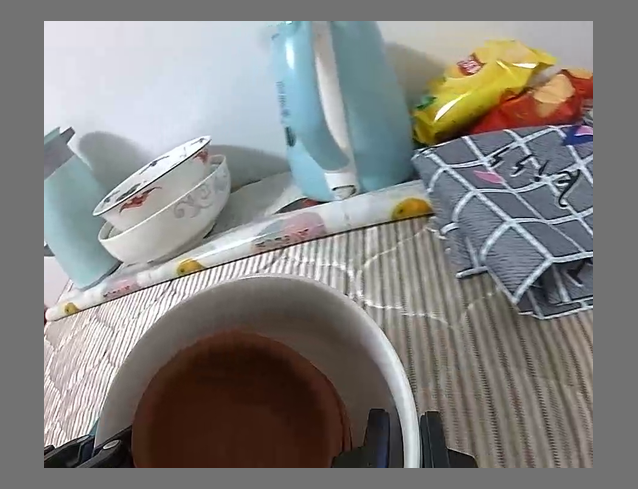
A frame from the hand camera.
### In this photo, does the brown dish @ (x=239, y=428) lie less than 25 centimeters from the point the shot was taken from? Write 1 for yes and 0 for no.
1

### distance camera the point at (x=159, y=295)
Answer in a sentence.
The z-distance from the camera to the point at (x=159, y=295) is 42.0 centimeters.

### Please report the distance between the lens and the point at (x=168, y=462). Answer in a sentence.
In this image, the depth of the point at (x=168, y=462) is roughly 10.3 centimeters.

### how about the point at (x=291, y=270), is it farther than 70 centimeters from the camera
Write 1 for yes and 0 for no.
0

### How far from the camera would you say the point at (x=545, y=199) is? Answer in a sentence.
Relative to the camera, the point at (x=545, y=199) sits at a depth of 26.4 centimeters.

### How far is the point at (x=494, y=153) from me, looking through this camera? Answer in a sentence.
The distance between the camera and the point at (x=494, y=153) comes out to 29.9 centimeters.

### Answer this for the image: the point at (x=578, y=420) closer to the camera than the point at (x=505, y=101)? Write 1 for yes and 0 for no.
1

